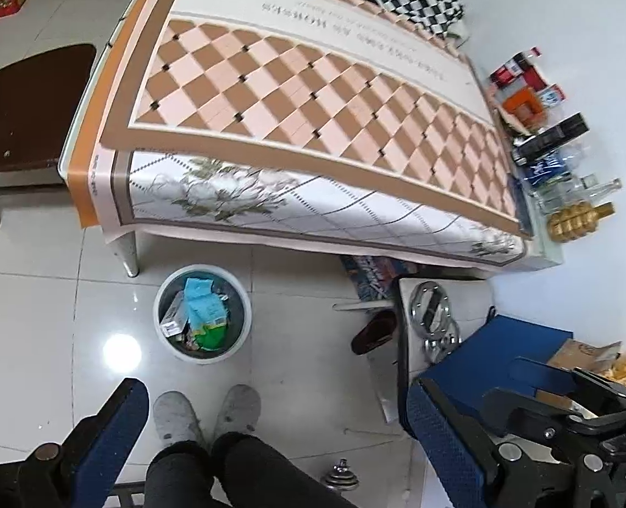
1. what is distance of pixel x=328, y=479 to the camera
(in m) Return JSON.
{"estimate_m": 0.98}
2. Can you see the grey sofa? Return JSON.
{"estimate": false}
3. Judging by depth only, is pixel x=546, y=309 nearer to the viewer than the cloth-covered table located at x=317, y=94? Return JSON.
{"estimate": false}
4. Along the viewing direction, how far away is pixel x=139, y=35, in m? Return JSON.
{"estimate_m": 0.42}
